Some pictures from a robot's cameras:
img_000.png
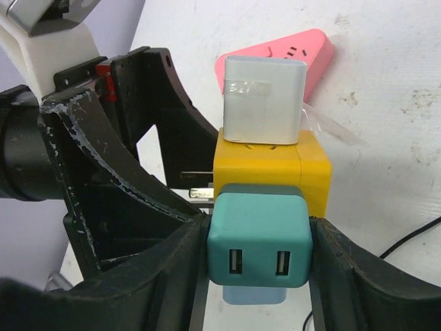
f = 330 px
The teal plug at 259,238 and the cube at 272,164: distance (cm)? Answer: 4.9 centimetres
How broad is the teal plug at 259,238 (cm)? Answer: 3.8 centimetres
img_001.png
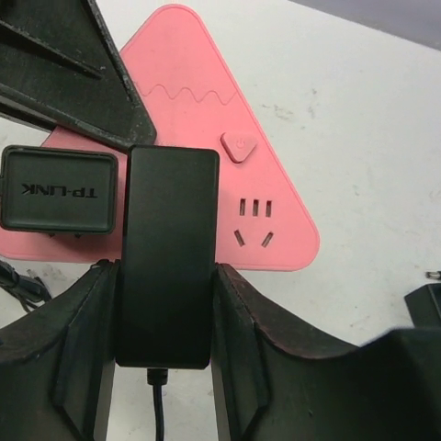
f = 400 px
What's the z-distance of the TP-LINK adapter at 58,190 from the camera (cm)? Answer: 12.3 centimetres
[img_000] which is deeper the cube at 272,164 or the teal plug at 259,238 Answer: the cube
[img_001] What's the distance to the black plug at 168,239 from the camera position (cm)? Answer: 12.4 centimetres
